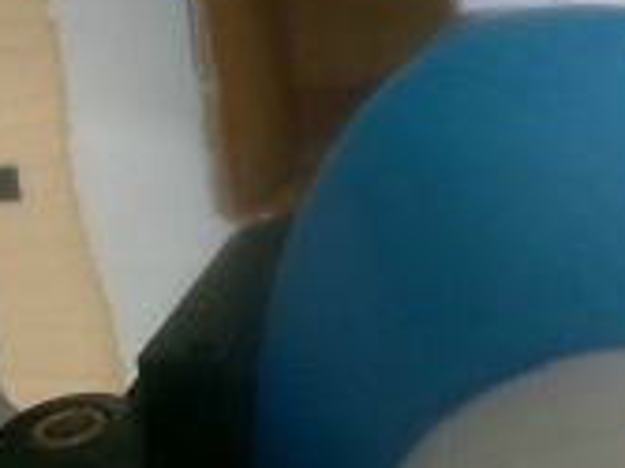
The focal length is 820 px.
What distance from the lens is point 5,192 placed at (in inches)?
20.88

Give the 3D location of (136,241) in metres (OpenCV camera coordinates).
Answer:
(-0.101, 0.004, 0.508)

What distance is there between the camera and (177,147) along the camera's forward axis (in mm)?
492

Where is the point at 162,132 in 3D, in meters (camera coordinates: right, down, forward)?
(-0.084, -0.059, 0.492)

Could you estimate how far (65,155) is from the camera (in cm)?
51.7

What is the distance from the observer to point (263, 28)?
15.77 inches

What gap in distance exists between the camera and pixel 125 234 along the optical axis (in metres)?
0.509

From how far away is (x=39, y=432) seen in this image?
0.075m

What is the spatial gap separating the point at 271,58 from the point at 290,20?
0.195ft

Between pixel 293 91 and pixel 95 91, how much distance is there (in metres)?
0.120

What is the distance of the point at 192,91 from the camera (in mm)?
483

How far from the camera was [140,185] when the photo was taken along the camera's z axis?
0.501 meters

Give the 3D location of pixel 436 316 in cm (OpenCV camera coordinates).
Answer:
(1.1, 0.7, 6.8)

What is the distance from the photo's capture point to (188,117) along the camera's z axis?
0.487 meters
